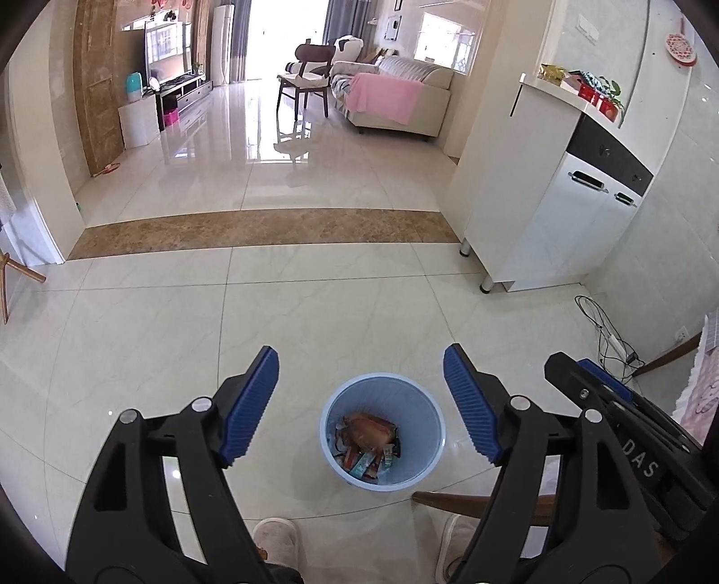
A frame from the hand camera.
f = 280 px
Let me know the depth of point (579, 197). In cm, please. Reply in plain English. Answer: Point (579, 197) appears at a camera distance of 76.5 cm.
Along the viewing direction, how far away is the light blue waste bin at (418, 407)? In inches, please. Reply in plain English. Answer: The range from the camera to the light blue waste bin at (418, 407) is 21.5 in.
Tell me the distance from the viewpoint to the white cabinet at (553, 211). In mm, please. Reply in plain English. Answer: From where the picture was taken, the white cabinet at (553, 211) is about 803 mm away.
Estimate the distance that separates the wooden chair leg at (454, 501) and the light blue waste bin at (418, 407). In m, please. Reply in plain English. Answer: Measured in 3D, the distance from the wooden chair leg at (454, 501) to the light blue waste bin at (418, 407) is 0.246 m.
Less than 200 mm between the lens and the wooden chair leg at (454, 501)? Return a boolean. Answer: false
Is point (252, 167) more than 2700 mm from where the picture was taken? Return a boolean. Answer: false
